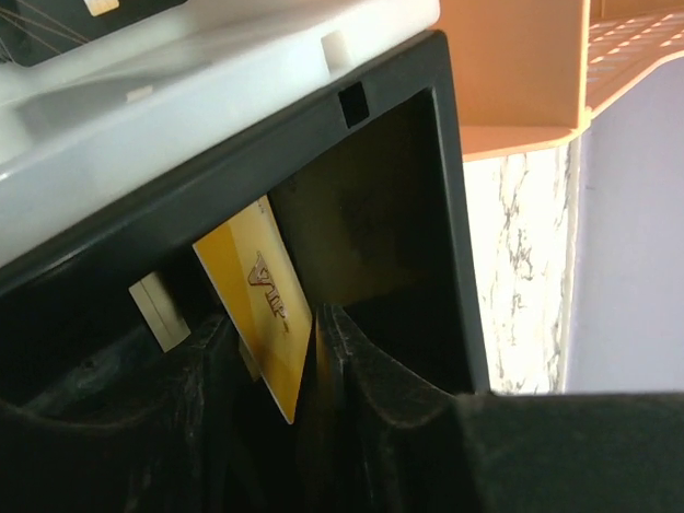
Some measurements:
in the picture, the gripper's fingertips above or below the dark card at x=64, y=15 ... below
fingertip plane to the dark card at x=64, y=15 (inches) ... 1.5
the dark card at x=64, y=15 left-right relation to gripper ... left
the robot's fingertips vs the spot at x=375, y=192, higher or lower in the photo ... lower
